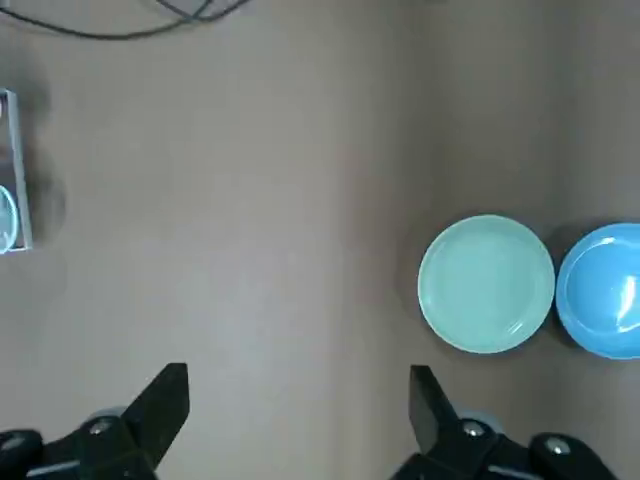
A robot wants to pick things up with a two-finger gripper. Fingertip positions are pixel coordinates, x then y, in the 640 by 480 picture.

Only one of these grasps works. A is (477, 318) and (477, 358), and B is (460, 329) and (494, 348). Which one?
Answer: A

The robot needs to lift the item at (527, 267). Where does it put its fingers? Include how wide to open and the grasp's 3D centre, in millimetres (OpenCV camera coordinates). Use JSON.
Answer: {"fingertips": [[510, 301], [542, 337]], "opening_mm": 74, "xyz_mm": [308, 111, 578]}

